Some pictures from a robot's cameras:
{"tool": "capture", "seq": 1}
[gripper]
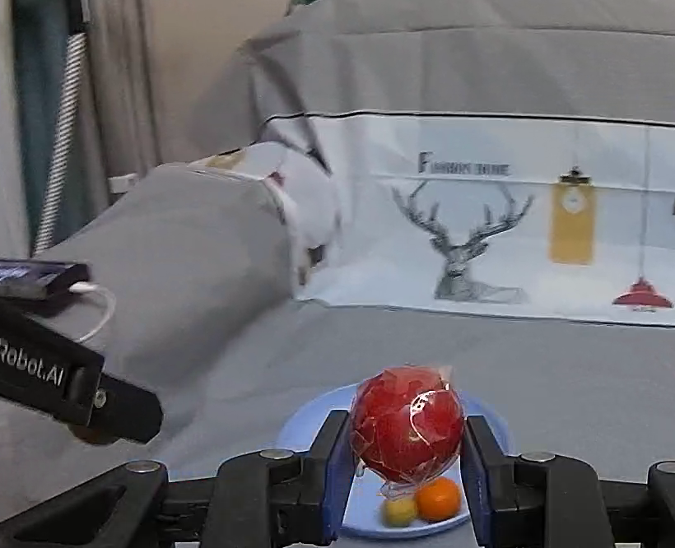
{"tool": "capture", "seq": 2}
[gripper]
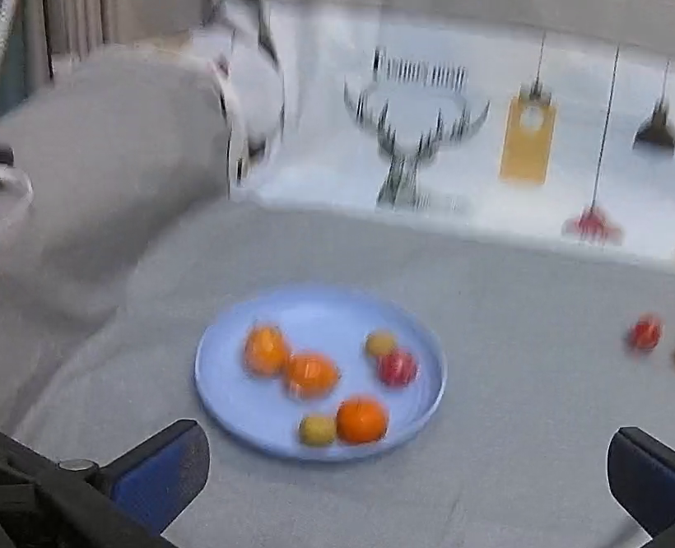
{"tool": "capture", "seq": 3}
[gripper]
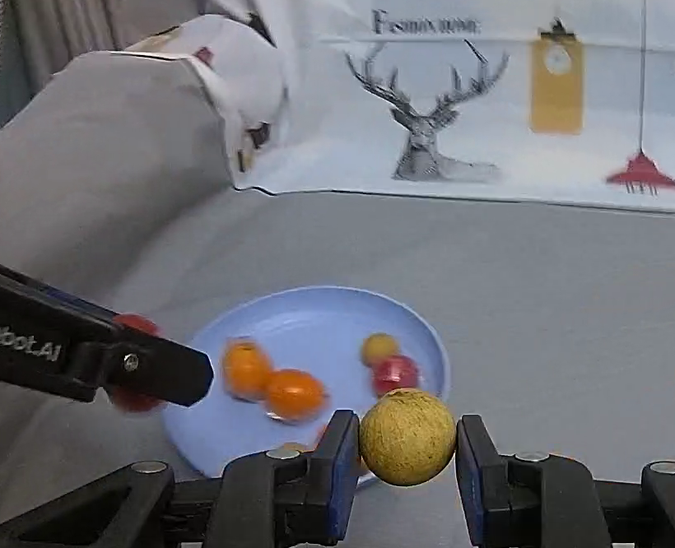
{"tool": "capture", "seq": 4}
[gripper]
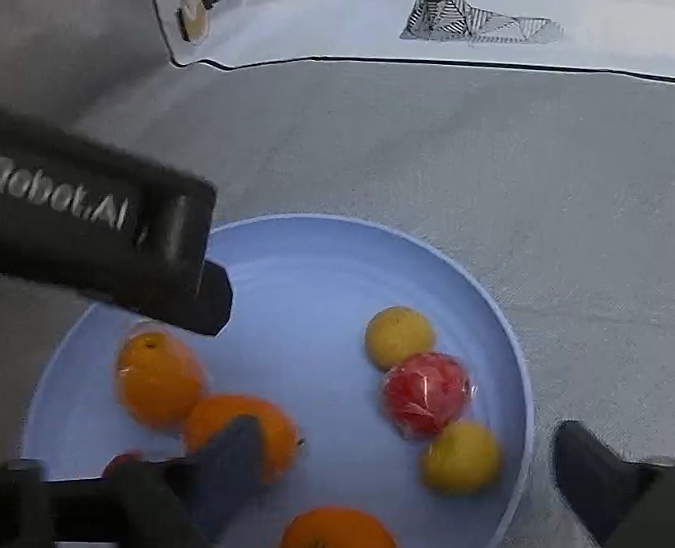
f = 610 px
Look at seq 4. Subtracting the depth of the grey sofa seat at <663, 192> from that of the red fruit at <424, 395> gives -7.4 centimetres.
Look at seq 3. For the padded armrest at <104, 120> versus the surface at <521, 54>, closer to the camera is the padded armrest at <104, 120>.
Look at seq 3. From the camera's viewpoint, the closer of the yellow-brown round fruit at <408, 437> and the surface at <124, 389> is the yellow-brown round fruit at <408, 437>.
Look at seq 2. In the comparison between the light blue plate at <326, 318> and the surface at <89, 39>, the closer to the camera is the light blue plate at <326, 318>.
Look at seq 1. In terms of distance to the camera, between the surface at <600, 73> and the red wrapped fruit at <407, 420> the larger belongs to the surface at <600, 73>.
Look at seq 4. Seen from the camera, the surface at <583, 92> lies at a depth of 35.3 centimetres.
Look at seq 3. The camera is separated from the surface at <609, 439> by 35.5 centimetres.
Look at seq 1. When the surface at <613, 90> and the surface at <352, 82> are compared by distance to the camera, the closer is the surface at <613, 90>.
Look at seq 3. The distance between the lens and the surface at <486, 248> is 54.5 centimetres.
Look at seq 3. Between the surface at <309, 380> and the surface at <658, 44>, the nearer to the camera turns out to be the surface at <309, 380>.
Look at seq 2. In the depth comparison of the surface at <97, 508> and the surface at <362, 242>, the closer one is the surface at <97, 508>.
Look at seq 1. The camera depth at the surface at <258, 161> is 85.5 centimetres.
